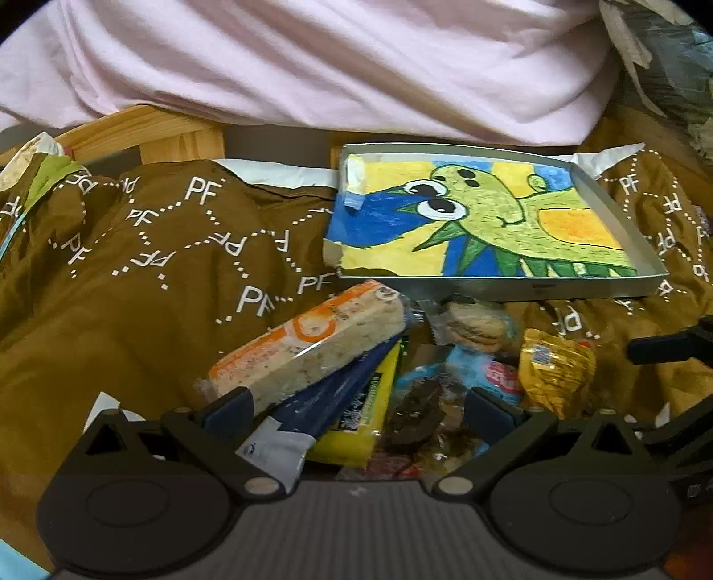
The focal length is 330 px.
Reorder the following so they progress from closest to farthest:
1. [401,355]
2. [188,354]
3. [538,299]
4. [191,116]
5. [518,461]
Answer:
[518,461] < [188,354] < [401,355] < [538,299] < [191,116]

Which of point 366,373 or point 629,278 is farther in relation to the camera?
point 629,278

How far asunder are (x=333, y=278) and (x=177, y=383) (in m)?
0.172

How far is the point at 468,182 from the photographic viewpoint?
0.391 metres

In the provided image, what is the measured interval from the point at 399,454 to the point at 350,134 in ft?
1.277

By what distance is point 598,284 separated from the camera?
248 millimetres

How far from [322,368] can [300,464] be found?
6.1 cm

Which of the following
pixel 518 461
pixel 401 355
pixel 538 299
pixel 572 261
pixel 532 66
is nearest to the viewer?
pixel 518 461

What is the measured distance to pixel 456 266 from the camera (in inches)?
11.68

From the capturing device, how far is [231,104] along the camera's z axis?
315 mm

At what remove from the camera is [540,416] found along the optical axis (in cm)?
8.6

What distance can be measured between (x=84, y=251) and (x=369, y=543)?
32.3 cm

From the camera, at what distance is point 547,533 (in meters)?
0.040

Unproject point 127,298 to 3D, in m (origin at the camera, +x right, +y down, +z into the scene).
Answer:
(-0.164, -0.008, 0.191)

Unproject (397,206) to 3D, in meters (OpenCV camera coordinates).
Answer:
(0.042, -0.116, 0.359)

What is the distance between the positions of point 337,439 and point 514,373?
13.2cm

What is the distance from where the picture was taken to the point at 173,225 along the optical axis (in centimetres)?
26.6

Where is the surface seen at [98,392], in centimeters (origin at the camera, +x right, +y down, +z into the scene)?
(-14.1, 4.5, 13.3)

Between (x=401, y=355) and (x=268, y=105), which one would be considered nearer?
(x=401, y=355)

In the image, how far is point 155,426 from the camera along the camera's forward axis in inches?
3.19

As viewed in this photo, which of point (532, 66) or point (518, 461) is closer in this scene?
point (518, 461)

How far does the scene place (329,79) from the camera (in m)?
0.330

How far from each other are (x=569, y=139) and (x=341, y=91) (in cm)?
40.0
